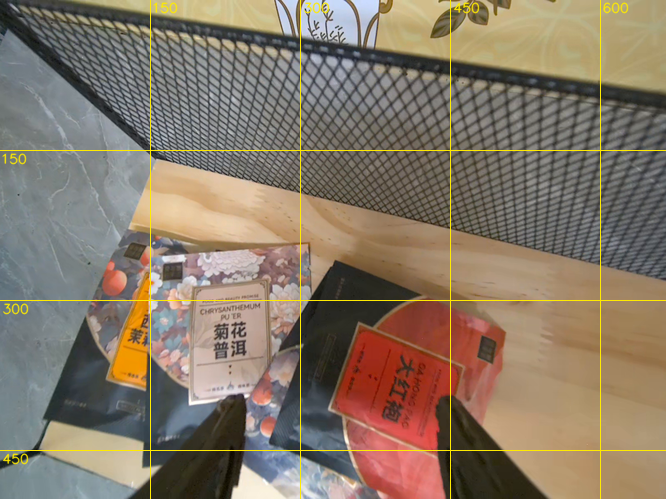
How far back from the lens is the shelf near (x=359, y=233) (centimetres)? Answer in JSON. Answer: {"value_cm": 14.7}
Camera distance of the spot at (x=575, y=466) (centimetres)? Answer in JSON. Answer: {"value_cm": 11.8}
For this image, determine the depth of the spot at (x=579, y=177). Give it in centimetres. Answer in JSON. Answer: {"value_cm": 9.3}
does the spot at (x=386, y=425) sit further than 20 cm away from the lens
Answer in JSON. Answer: {"value": false}
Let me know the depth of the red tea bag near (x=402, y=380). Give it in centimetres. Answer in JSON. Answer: {"value_cm": 12.3}
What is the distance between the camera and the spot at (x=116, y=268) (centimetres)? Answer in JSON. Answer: {"value_cm": 14.6}
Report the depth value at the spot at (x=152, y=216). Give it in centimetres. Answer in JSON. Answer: {"value_cm": 15.6}
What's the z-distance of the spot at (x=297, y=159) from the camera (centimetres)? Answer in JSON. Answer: {"value_cm": 13.1}
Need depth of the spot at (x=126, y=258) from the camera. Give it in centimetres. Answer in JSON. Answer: {"value_cm": 14.7}
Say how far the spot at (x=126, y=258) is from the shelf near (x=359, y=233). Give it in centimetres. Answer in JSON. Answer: {"value_cm": 12.3}
